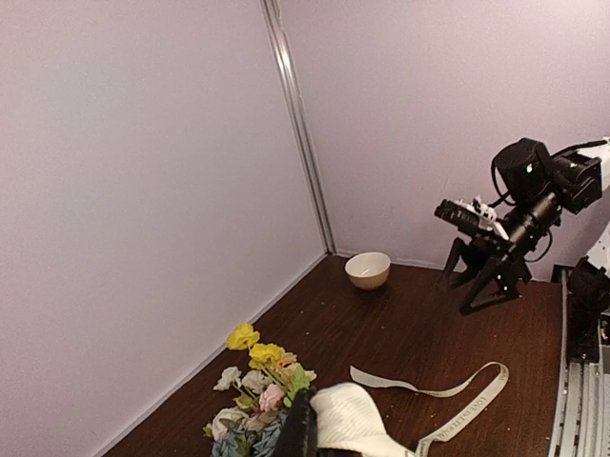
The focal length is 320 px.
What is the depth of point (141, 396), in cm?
57.7
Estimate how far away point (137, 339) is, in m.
0.580
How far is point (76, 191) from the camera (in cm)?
47.2
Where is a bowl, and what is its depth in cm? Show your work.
Position in the image: (367, 268)
Opposite edges: (345, 271), (389, 271)
Apparent size = 389 - 345 = 44 px
Real size ~ 11.0 cm
Depth = focal length * real size / apparent size = 320 * 11.0 / 44 = 80.0 cm
